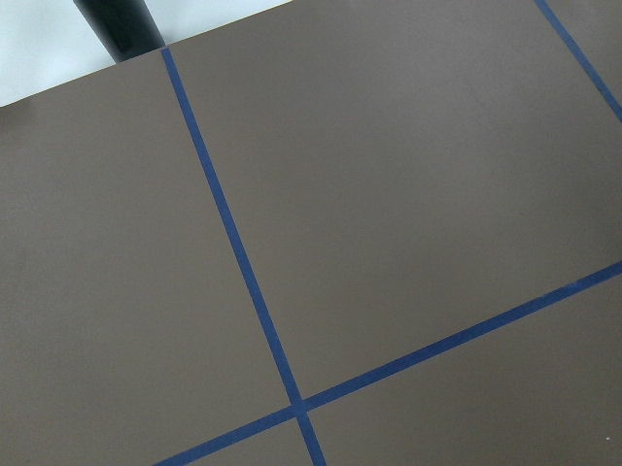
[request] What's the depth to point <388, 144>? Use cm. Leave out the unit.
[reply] 44.7
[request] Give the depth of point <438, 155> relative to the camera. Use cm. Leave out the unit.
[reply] 44.2
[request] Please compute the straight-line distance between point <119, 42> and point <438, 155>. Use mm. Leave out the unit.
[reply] 390
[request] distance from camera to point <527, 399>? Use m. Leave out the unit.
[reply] 0.376
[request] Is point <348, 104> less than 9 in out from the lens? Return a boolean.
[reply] False
